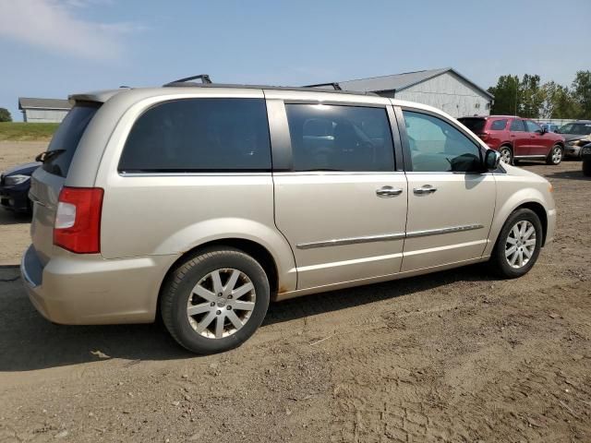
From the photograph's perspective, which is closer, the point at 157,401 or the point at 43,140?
the point at 157,401

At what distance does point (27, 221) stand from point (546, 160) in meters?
16.8

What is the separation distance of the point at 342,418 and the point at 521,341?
67.9 inches

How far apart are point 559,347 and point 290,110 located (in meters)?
2.66

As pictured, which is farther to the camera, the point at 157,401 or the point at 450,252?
the point at 450,252

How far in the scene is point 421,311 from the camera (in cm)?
408

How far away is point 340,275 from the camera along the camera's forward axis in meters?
3.76

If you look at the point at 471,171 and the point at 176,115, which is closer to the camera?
the point at 176,115

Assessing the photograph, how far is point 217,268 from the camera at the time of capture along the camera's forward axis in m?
3.17

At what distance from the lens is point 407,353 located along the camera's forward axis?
3.33 m

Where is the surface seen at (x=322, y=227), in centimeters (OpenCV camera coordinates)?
(21, 5, 354)

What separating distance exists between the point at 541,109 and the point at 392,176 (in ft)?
268

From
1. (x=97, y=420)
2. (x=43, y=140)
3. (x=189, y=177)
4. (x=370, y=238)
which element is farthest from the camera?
(x=43, y=140)

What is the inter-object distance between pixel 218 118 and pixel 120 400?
1900 millimetres

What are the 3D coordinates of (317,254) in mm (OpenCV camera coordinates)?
(167, 252, 3588)

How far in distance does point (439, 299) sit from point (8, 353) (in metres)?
3.52

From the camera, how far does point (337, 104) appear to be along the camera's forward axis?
12.3 feet

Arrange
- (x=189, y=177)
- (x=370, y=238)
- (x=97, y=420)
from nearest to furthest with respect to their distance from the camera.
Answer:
(x=97, y=420) → (x=189, y=177) → (x=370, y=238)

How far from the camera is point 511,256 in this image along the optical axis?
191 inches

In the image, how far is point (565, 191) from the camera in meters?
11.0

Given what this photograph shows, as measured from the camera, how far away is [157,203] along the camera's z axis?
292 centimetres

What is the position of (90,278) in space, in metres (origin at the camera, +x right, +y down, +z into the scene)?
(-1.24, 0.34, 2.83)

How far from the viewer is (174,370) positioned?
3092 mm
